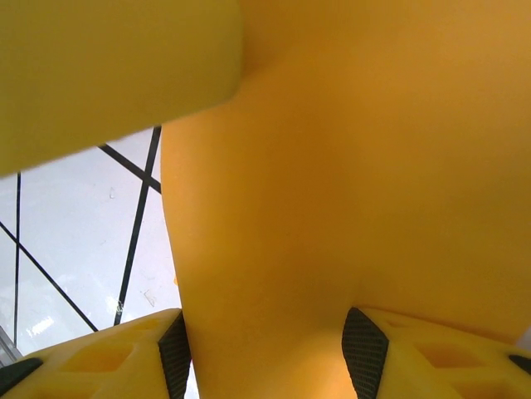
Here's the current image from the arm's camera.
**Is the gripper more to the left than the paper at (348, 165) is? (Y/N)**
Y

**Vertically, in the tool's frame, how far is it from the tool tip's line to the paper at (348, 165), in inches? Just the number. Use signs: + is up.**
+1.8

